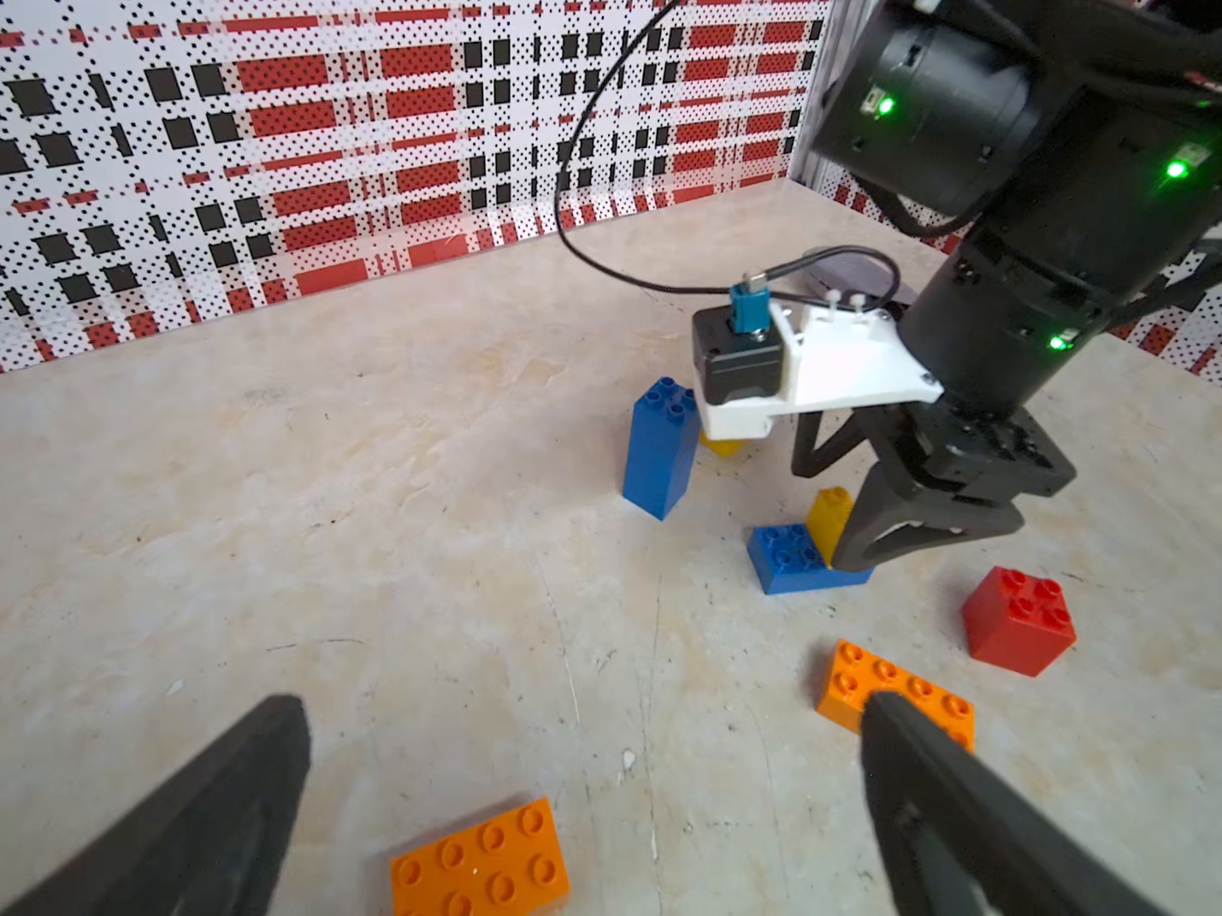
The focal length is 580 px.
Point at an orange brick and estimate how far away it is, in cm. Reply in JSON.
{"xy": [481, 859], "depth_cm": 22.1}
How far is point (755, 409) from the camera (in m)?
0.233
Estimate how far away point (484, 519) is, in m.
0.363
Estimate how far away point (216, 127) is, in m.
0.466
